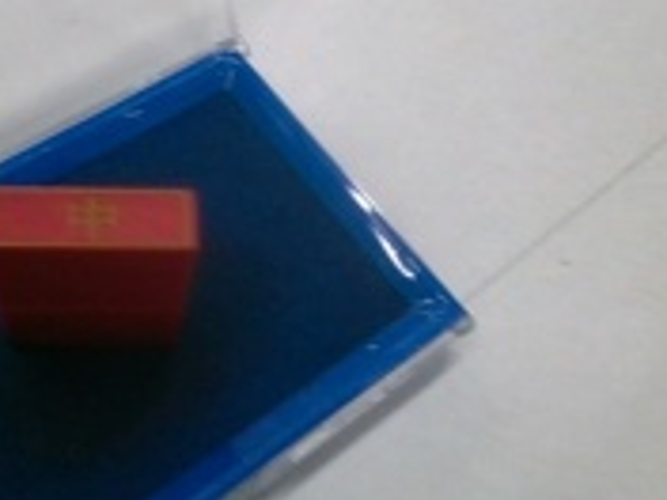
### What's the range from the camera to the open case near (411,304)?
0.174 metres

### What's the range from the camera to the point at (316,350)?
0.165 metres

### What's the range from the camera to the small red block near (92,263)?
0.126 metres

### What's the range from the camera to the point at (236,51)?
0.190 metres

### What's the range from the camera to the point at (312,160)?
0.184 metres

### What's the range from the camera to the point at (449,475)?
0.175 metres

